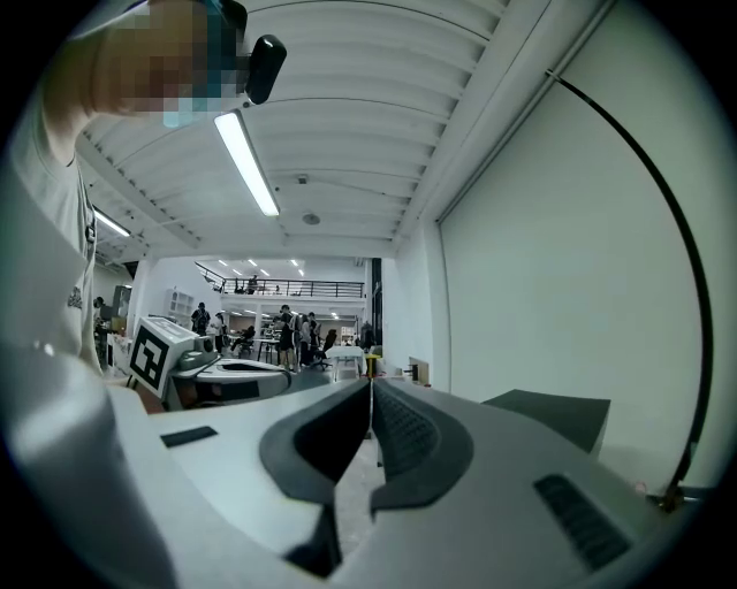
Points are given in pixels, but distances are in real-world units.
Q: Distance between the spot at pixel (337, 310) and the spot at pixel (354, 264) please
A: Around 1385 mm, point to point.
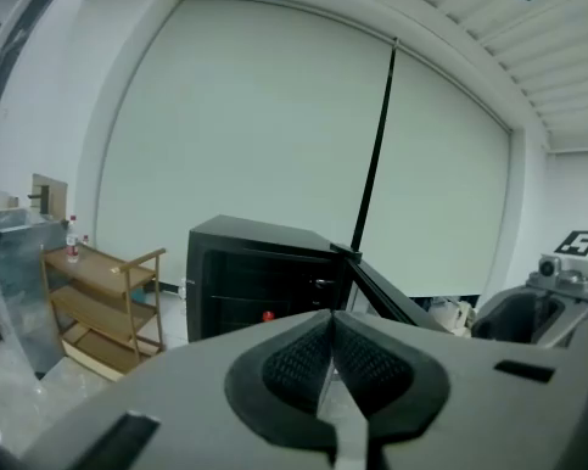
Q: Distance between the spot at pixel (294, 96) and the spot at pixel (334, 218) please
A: Around 803 mm, point to point.
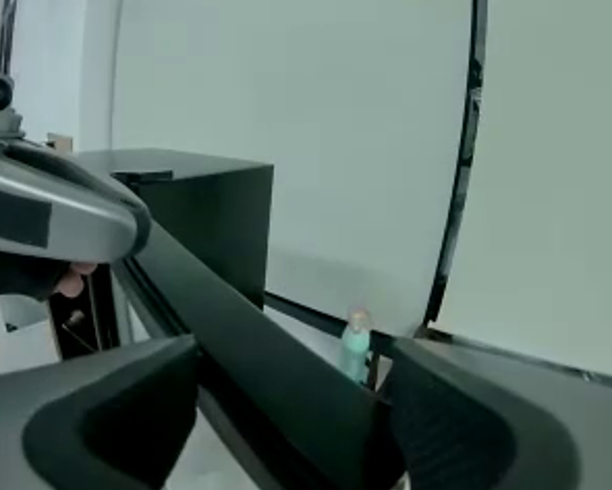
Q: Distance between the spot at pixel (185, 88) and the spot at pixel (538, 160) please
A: Around 1289 mm, point to point.
